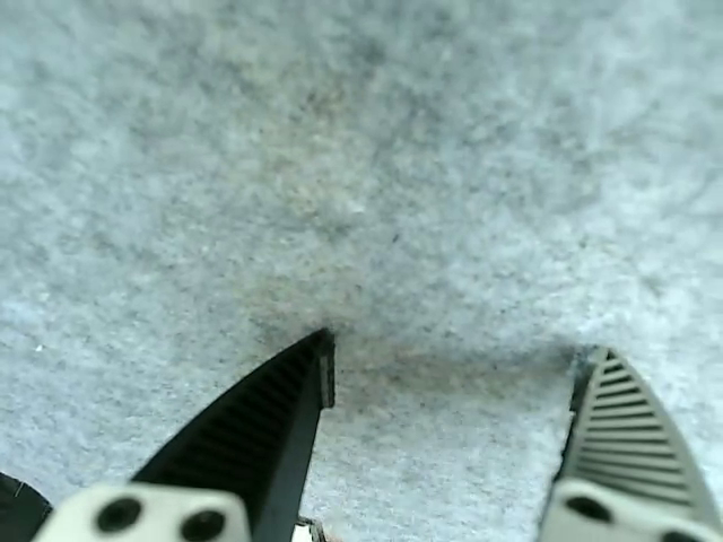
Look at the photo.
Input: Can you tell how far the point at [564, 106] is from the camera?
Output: Approximately 6.9 cm.
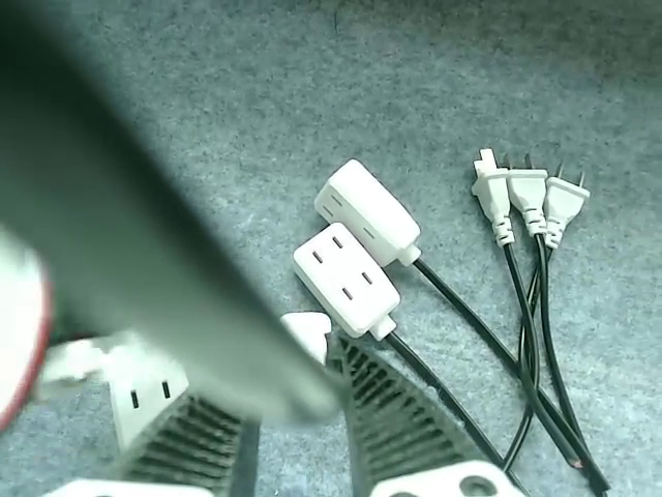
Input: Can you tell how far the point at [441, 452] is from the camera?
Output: Approximately 8.3 cm.
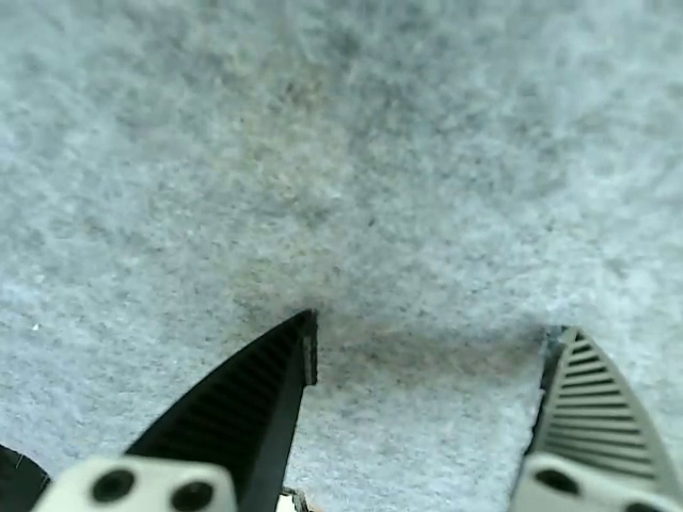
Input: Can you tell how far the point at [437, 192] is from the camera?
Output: Approximately 8.4 cm.
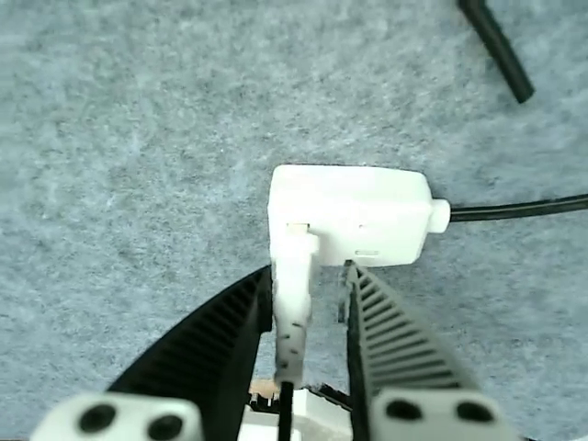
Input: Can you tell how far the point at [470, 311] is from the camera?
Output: Approximately 18.3 cm.
